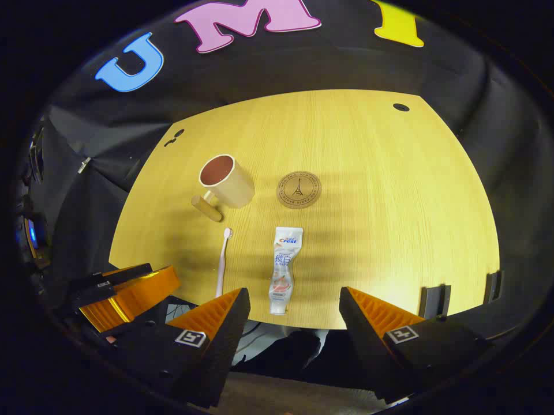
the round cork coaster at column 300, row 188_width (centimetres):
9
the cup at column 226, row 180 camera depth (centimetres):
30
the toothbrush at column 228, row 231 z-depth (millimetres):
353
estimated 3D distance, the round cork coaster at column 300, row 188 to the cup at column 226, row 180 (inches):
6
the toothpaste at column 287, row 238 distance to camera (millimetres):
309
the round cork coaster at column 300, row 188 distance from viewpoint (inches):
15
